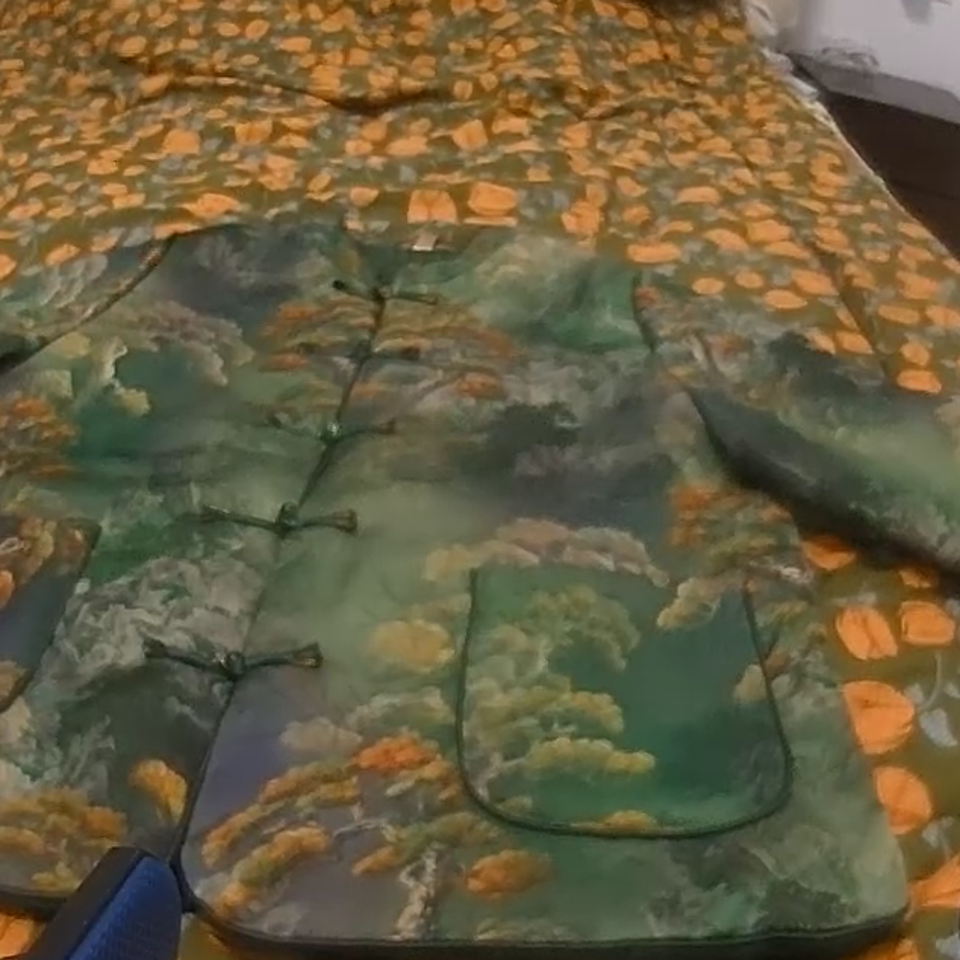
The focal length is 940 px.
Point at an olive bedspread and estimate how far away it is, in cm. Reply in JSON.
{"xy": [138, 87], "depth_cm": 114.9}
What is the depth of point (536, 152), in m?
1.001
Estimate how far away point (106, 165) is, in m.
0.909
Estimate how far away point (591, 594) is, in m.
0.448
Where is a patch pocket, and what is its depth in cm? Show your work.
Position in the image: (610, 709)
Endpoints: (458, 694), (777, 713)
Size in pixels = sqrt((777 - 458)^2 + (713 - 694)^2) = 320 px
Physical size ≈ 14.3 cm
Distance = focal length * physical size / size in pixels = 940 * 14.3 / 320 = 42.0 cm
